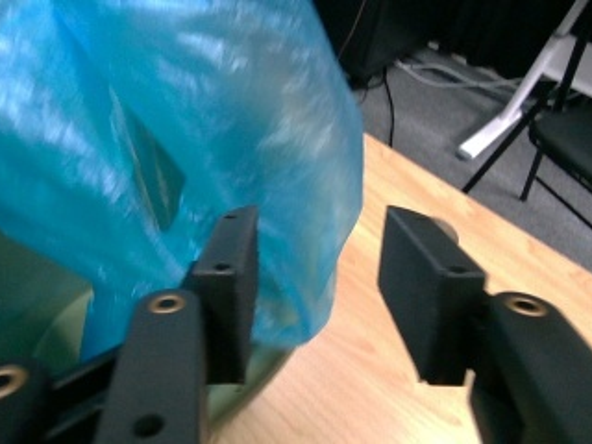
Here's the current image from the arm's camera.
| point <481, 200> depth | 142.8 cm |
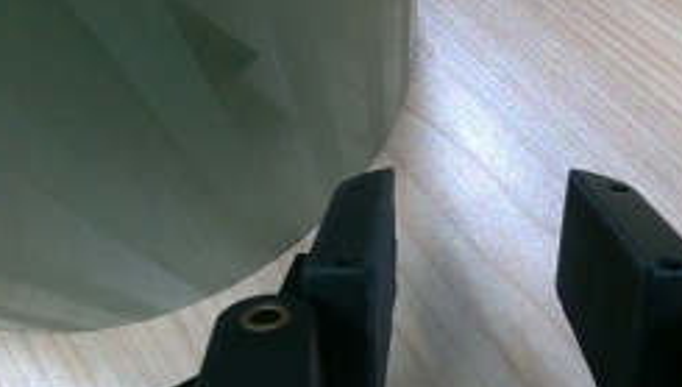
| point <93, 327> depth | 14.3 cm |
